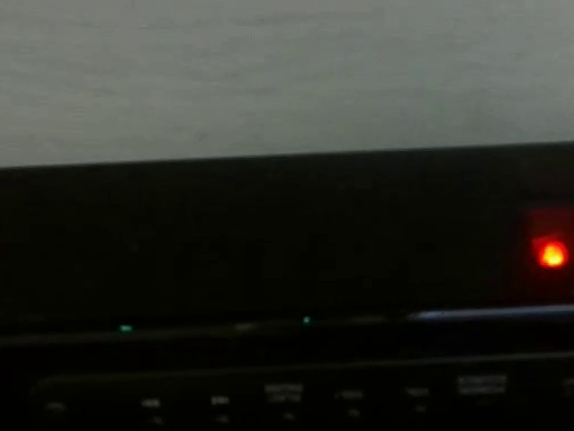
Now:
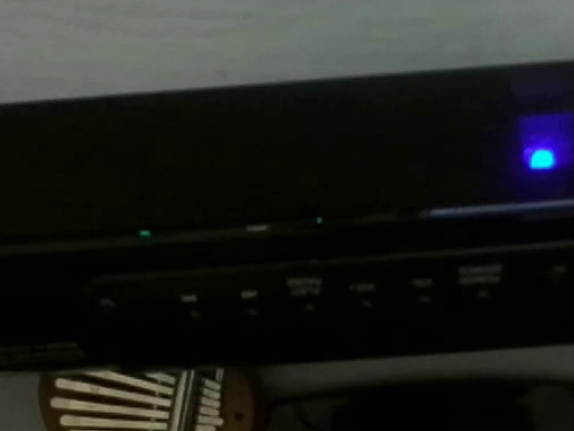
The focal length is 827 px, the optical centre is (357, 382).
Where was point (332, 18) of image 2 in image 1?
[320, 85]
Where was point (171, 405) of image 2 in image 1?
out of view
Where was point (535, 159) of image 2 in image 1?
[543, 257]
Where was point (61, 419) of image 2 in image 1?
out of view
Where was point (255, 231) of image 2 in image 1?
[238, 330]
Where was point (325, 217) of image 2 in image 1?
[308, 316]
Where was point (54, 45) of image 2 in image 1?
[18, 104]
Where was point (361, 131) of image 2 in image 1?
[350, 216]
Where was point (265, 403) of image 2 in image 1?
out of view
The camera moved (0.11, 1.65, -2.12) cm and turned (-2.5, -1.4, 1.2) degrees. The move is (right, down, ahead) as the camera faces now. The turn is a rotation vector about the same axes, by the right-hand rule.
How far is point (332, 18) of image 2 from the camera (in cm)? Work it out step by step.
Match in image 1: (320, 85)
Lens distortion: small
Corrected for the turn = (320, 85) rotated by (2.5, 1.4, -1.2) degrees = (333, 45)
Disparity in y = 45 - 18 = 27 px
Pixels from centre = 45 - 382 = -337 px
Depth = (focal length * move down - pixels from centre * move ahead) / disparity = (827 * 1.65 - (-337) * (-2.12)) / 27 = (1364.55 - 714.44) / 27 = 650.11 / 27 = 24.1 cm
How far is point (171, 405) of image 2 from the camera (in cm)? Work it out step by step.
Match in image 1: out of view, so can't triangulate
Depth: about 25.2 cm
